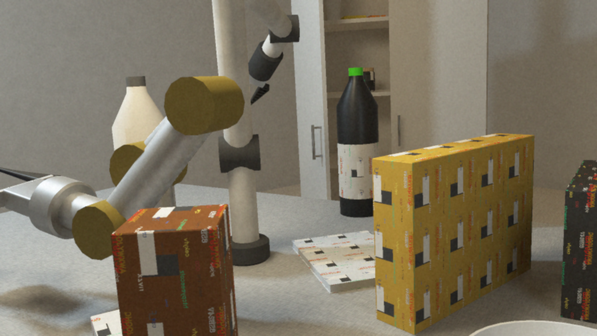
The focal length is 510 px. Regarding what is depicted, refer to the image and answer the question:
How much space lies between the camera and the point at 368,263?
0.772 meters

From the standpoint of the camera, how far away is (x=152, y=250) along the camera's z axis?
35.0cm

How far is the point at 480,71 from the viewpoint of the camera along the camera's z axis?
1860 millimetres

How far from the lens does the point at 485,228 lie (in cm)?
65.6

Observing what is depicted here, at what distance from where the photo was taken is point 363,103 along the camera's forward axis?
103.6cm

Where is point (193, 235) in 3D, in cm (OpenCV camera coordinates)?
(-7.2, 4.6, 34.9)

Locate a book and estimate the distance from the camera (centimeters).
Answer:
(340, 260), 79.3 centimeters

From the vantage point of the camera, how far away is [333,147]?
232.2 cm

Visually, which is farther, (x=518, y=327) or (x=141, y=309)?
(x=518, y=327)

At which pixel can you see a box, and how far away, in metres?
(450,225), 0.604 metres

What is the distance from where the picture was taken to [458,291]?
62.9cm

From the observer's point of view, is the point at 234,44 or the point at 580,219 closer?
the point at 580,219

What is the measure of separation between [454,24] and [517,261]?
1324mm

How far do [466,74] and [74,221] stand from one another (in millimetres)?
1604

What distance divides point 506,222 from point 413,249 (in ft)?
0.666

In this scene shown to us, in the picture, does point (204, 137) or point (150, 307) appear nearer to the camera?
point (150, 307)

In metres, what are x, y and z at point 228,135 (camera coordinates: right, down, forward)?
(-0.109, -0.052, 0.795)

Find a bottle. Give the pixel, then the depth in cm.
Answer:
[356,146], 104.8 cm

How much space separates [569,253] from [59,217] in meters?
0.605

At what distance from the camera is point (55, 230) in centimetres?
62.2
